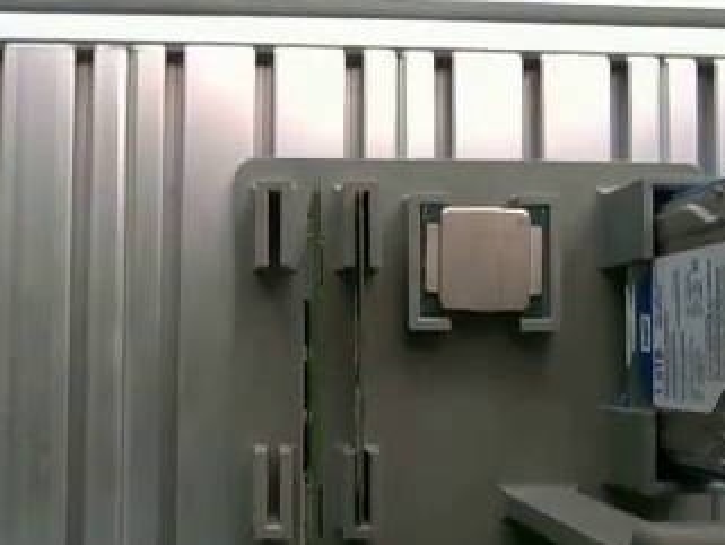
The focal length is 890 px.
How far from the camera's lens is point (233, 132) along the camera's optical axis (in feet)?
1.288

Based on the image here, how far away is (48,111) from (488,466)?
0.246 metres

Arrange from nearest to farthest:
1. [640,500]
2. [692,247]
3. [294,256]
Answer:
[692,247] < [294,256] < [640,500]

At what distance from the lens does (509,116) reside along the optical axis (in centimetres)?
41.0

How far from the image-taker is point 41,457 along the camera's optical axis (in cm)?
36.8

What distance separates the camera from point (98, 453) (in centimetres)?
37.2

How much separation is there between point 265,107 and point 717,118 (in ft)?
0.670

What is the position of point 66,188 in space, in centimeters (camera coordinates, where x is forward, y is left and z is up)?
(38.1, 12.9, 3.7)

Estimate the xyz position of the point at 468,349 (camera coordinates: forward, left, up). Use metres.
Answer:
(0.389, -0.045, -0.033)

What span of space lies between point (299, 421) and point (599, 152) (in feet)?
0.589

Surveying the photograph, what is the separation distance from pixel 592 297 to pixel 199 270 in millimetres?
171

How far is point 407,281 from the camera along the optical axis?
38.8 centimetres

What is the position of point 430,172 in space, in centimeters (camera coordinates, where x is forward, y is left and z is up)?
(39.6, -2.9, 4.3)

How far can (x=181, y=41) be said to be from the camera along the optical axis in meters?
0.395

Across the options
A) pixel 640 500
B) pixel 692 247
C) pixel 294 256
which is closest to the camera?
pixel 692 247

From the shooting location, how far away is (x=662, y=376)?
1.169ft

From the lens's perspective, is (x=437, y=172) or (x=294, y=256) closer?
(x=294, y=256)

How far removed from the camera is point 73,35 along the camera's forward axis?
0.388 metres

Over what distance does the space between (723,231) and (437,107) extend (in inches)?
5.58

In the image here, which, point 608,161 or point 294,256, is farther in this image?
point 608,161

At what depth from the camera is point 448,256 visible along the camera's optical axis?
0.378 metres

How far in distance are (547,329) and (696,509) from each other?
108mm

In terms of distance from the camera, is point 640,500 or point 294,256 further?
point 640,500
